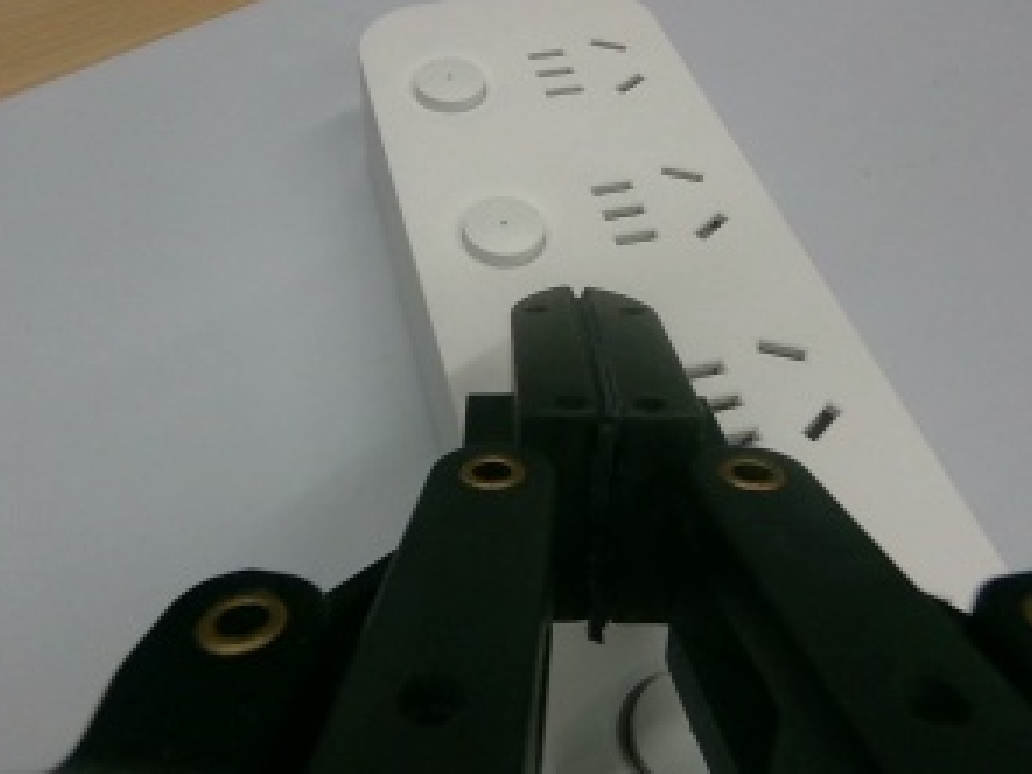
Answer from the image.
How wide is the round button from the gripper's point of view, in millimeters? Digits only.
14
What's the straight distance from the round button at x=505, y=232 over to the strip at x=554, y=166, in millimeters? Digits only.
22
